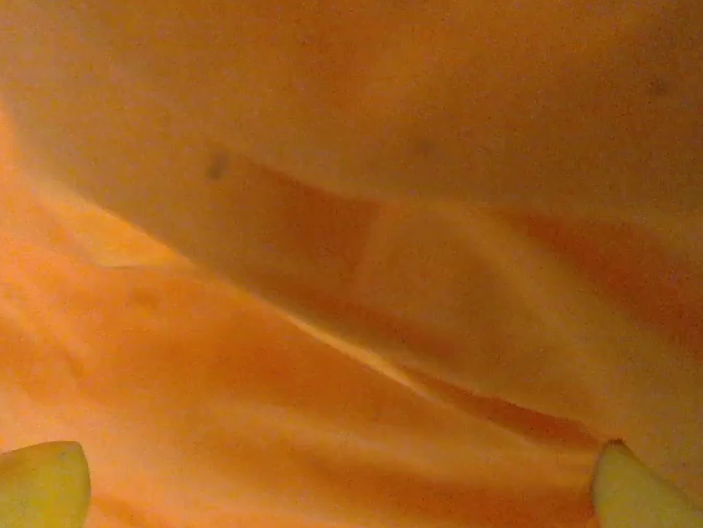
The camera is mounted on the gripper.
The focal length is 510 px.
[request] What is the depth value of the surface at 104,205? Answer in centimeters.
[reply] 13.2 centimeters.
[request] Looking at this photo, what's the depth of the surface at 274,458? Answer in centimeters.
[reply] 13.6 centimeters.
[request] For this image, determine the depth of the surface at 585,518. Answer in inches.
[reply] 4.2 inches.
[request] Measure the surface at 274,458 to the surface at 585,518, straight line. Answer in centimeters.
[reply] 7.7 centimeters.
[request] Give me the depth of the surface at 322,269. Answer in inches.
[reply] 4.4 inches.
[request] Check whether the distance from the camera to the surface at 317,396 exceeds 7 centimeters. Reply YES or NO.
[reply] YES.
